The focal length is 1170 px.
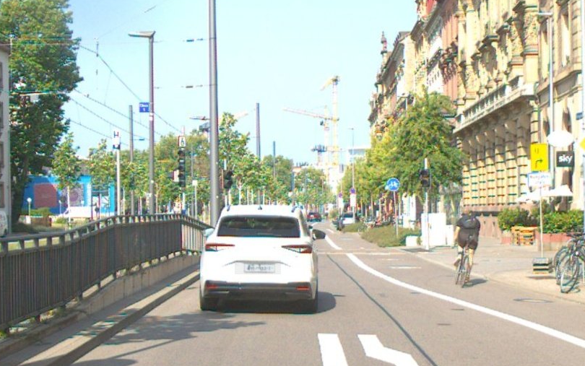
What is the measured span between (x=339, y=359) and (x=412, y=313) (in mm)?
5934

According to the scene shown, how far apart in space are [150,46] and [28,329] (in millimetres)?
12956

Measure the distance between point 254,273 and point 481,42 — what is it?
49220mm

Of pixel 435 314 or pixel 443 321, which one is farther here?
pixel 435 314

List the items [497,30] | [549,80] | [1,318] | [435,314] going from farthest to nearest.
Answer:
[497,30] → [549,80] → [435,314] → [1,318]

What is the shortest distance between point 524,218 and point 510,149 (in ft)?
27.5

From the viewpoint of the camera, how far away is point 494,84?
6380 centimetres

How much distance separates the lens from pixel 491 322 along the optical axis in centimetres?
1669

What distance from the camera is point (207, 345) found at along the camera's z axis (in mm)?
13291

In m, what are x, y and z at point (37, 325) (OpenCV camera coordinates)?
(-2.82, 1.50, 12.92)

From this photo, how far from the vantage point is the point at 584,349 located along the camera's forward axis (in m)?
13.6

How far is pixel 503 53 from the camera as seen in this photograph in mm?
60380

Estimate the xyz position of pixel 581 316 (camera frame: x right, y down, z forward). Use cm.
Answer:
(448, 197, 1798)

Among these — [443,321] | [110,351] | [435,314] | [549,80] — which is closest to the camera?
[110,351]

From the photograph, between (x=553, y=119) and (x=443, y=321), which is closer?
(x=443, y=321)

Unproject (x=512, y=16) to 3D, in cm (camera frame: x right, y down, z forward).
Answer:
(1025, -741, 5449)

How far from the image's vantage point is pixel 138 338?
1397 cm

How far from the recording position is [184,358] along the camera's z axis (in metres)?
12.2

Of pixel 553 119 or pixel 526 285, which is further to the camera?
pixel 553 119

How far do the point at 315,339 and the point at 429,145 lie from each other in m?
43.1

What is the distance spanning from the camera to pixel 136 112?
24434mm

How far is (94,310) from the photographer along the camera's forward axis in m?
15.7

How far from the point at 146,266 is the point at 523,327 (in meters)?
7.53
